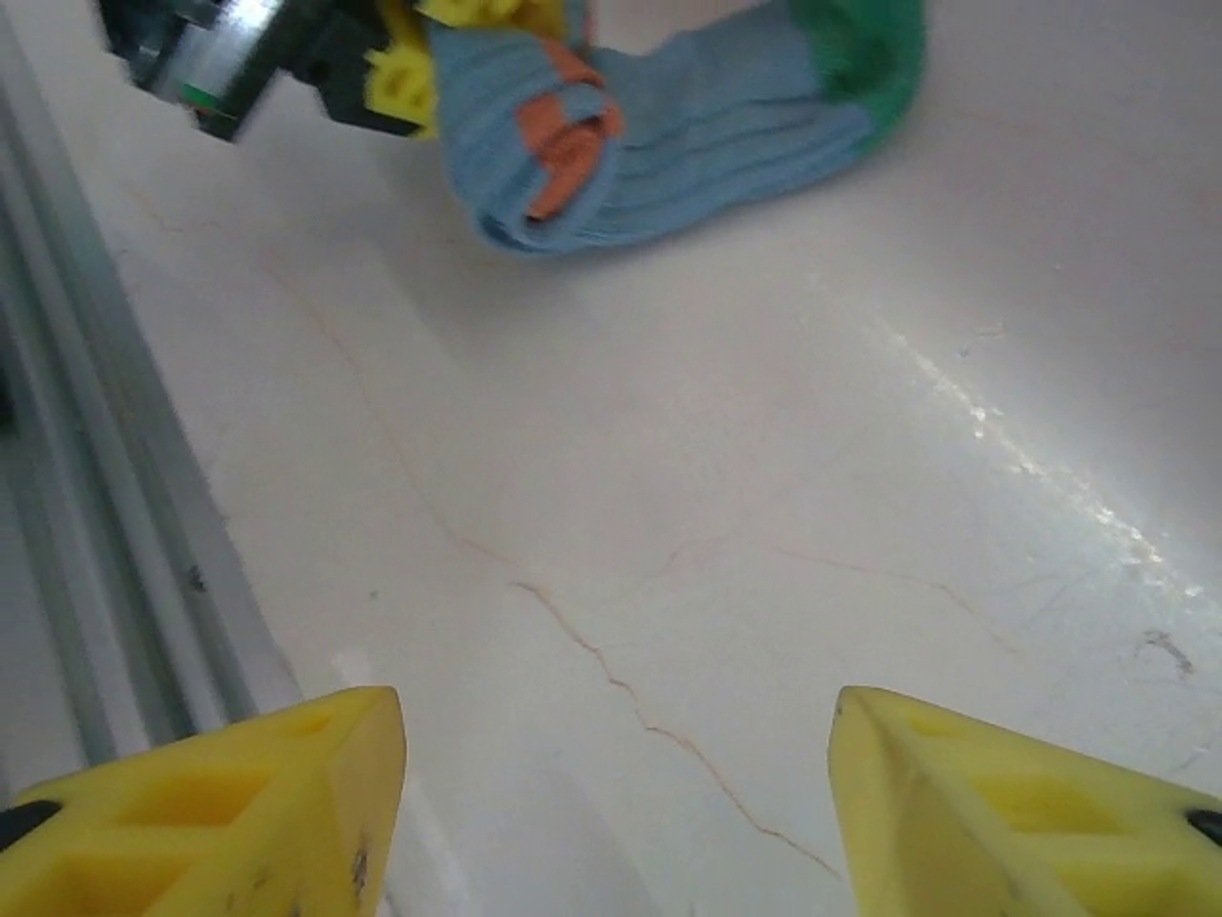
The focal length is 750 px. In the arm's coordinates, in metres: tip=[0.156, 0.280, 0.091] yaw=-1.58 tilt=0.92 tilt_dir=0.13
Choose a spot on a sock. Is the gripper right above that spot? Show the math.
Sock: pixel (667, 125)
Going straight down, the gripper lands at: (682, 765)
Offset right in the picture ≈ 0.004 m
Offset up in the picture ≈ 0.178 m
Picture right, in the arm's axes = (cos(yaw), sin(yaw)) = (cos(-1.58), sin(-1.58)) = (-0.009, -1.000)
Picture up, in the arm's axes = (-sin(yaw), cos(yaw)) = (1.000, -0.009)
Move = offset right × picture right + offset up × picture up = 0.004 × (-0.009, -1.000) + 0.178 × (1.000, -0.009) = (0.178, -0.006) m
New position = tip + move = (0.156, 0.280) + (0.178, -0.006) = (0.334, 0.274) m
Length of the move = √(0.178² + (-0.006)²) = 0.178 m
Lined up (within 0.02 m)? 0.178 ≥ 0.02, so no
